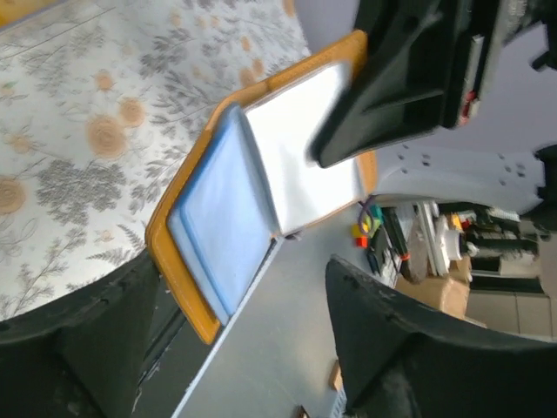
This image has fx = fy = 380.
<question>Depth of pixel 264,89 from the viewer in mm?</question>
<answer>~179mm</answer>
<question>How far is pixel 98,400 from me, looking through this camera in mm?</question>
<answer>~85mm</answer>
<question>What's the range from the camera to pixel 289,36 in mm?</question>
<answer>~654mm</answer>
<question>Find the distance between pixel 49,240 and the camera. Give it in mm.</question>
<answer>~287mm</answer>
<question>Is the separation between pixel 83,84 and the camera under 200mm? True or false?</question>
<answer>false</answer>
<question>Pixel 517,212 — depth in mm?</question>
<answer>~470mm</answer>
